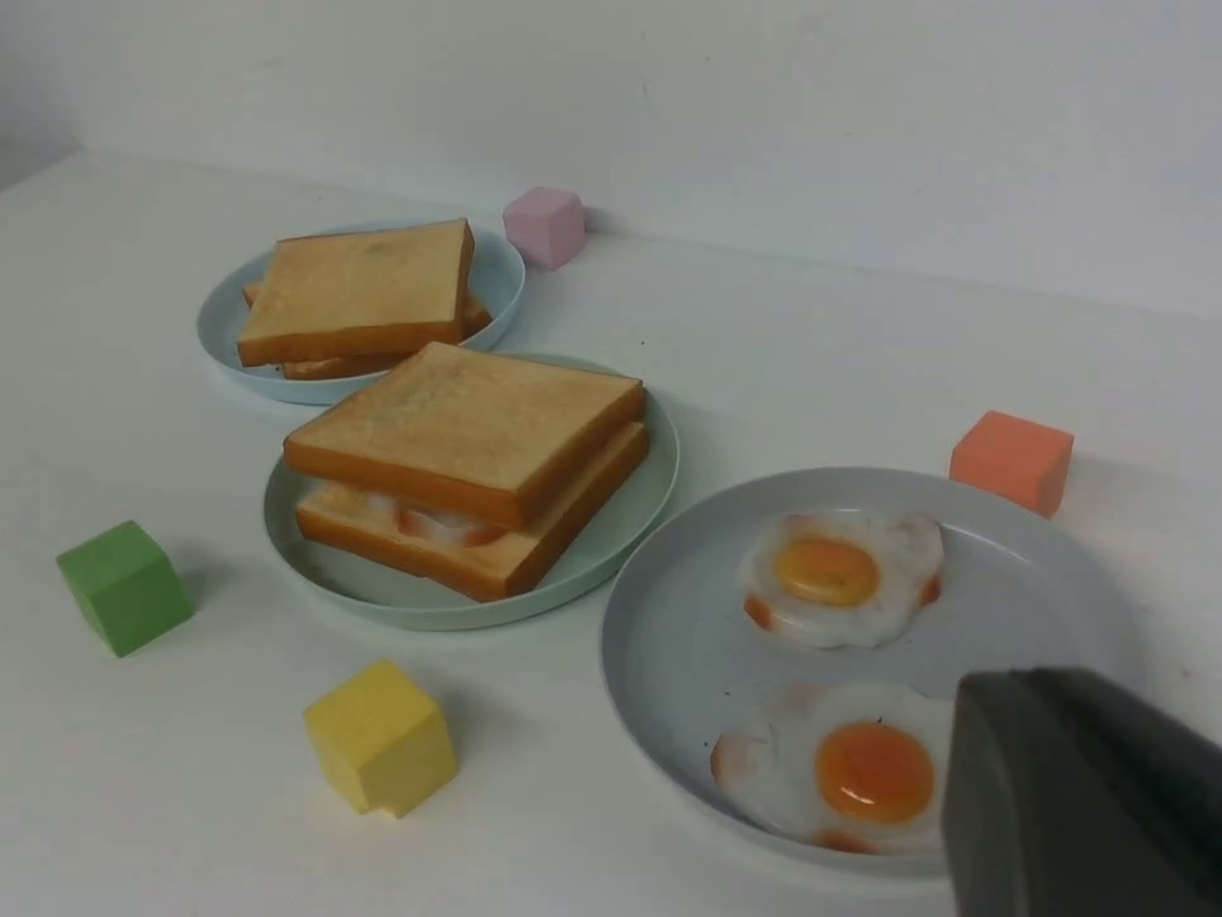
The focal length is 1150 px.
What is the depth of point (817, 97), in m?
0.610
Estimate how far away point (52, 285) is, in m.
0.764
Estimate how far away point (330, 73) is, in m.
0.774
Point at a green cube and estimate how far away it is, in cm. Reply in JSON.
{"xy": [121, 577], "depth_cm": 46.3}
